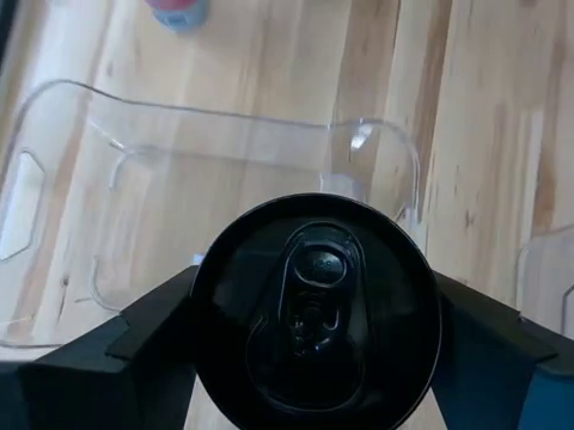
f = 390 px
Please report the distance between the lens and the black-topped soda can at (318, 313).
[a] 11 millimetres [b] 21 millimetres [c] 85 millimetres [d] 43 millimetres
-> [c]
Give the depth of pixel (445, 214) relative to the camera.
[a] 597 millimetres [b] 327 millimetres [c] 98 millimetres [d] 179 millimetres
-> [b]
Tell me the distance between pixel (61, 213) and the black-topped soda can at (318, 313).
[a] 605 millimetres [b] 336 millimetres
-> [b]
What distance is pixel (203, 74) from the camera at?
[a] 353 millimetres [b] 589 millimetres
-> [a]
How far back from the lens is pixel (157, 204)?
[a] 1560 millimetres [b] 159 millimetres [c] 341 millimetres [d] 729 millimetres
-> [c]
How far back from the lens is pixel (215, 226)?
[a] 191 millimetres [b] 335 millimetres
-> [b]
